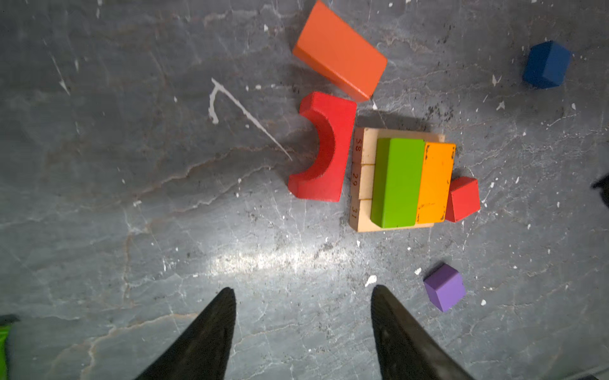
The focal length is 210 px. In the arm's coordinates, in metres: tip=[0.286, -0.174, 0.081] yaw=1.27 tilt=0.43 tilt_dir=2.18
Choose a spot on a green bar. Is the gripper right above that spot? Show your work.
Green bar: at (397, 182)
Spot straight below the gripper: (276, 238)
Offset right in the picture ≈ 0.082 m
Offset up in the picture ≈ 0.040 m
Picture right, in the arm's axes = (cos(yaw), sin(yaw)) = (cos(1.27), sin(1.27)) = (0.296, 0.955)
Picture up, in the arm's axes = (-sin(yaw), cos(yaw)) = (-0.955, 0.296)
Move = offset right × picture right + offset up × picture up = 0.082 × (0.296, 0.955) + 0.040 × (-0.955, 0.296) = (-0.014, 0.090) m
Goal = tip + move = (0.286, -0.174) + (-0.014, 0.090) = (0.272, -0.084) m
Length of the move = √((-0.014)² + 0.090²) = 0.091 m
Lined up (within 0.02 m)? 0.091 ≥ 0.02, so no
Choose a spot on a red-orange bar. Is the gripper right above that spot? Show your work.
Red-orange bar: at (339, 49)
Spot straight below the gripper: (276, 238)
Offset right in the picture ≈ 0.040 m
Offset up in the picture ≈ 0.122 m
Picture right, in the arm's axes = (cos(yaw), sin(yaw)) = (cos(1.27), sin(1.27)) = (0.296, 0.955)
Picture up, in the arm's axes = (-sin(yaw), cos(yaw)) = (-0.955, 0.296)
Move = offset right × picture right + offset up × picture up = 0.040 × (0.296, 0.955) + 0.122 × (-0.955, 0.296) = (-0.105, 0.074) m
Goal = tip + move = (0.286, -0.174) + (-0.105, 0.074) = (0.181, -0.100) m
Length of the move = √((-0.105)² + 0.074²) = 0.128 m
Lined up (within 0.02 m)? 0.128 ≥ 0.02, so no
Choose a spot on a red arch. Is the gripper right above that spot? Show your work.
Red arch: at (329, 148)
Spot straight below the gripper: (276, 238)
Offset right in the picture ≈ 0.032 m
Offset up in the picture ≈ 0.063 m
Picture right, in the arm's axes = (cos(yaw), sin(yaw)) = (cos(1.27), sin(1.27)) = (0.296, 0.955)
Picture up, in the arm's axes = (-sin(yaw), cos(yaw)) = (-0.955, 0.296)
Move = offset right × picture right + offset up × picture up = 0.032 × (0.296, 0.955) + 0.063 × (-0.955, 0.296) = (-0.051, 0.049) m
Goal = tip + move = (0.286, -0.174) + (-0.051, 0.049) = (0.235, -0.125) m
Length of the move = √((-0.051)² + 0.049²) = 0.071 m
Lined up (within 0.02 m)? 0.071 ≥ 0.02, so no
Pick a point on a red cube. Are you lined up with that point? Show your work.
Red cube: at (463, 198)
Spot straight below the gripper: (276, 238)
Offset right in the picture ≈ 0.165 m
Offset up in the picture ≈ 0.022 m
Picture right, in the arm's axes = (cos(yaw), sin(yaw)) = (cos(1.27), sin(1.27)) = (0.296, 0.955)
Picture up, in the arm's axes = (-sin(yaw), cos(yaw)) = (-0.955, 0.296)
Move = offset right × picture right + offset up × picture up = 0.165 × (0.296, 0.955) + 0.022 × (-0.955, 0.296) = (0.028, 0.164) m
Goal = tip + move = (0.286, -0.174) + (0.028, 0.164) = (0.314, -0.010) m
Length of the move = √(0.028² + 0.164²) = 0.166 m
Lined up (within 0.02 m)? 0.166 ≥ 0.02, so no
